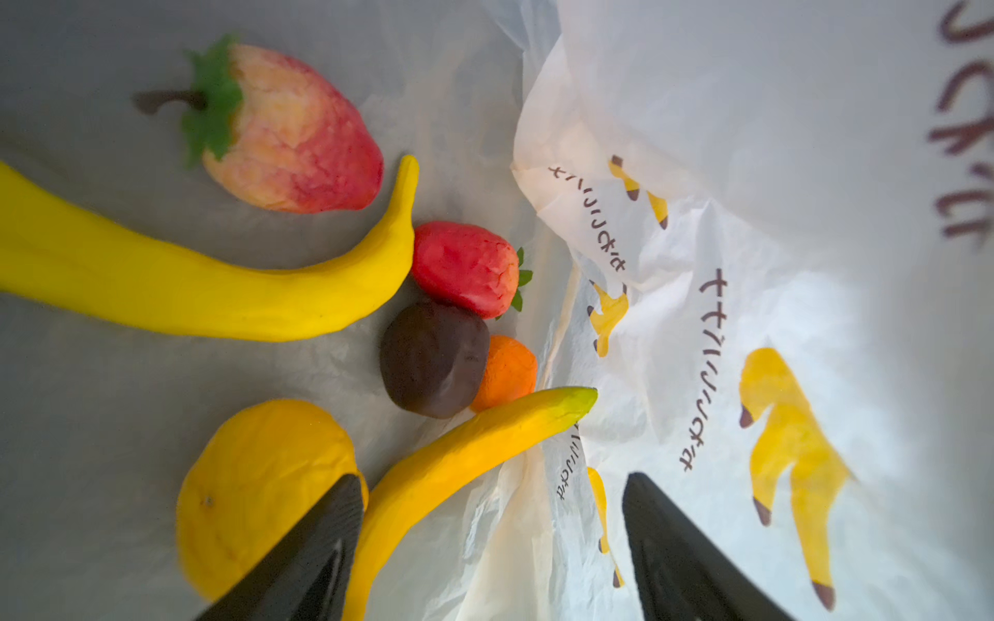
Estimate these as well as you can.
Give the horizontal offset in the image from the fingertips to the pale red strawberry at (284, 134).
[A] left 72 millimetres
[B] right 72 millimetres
A
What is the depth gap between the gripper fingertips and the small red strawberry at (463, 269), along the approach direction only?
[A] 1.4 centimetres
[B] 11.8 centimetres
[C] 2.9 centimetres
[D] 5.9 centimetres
B
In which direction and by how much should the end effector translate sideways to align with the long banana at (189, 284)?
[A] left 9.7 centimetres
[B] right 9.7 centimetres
A
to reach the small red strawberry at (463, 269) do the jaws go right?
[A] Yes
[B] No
B
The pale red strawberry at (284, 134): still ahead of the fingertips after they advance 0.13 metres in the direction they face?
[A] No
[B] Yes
A
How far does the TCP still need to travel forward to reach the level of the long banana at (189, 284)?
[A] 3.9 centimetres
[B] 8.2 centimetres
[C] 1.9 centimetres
A
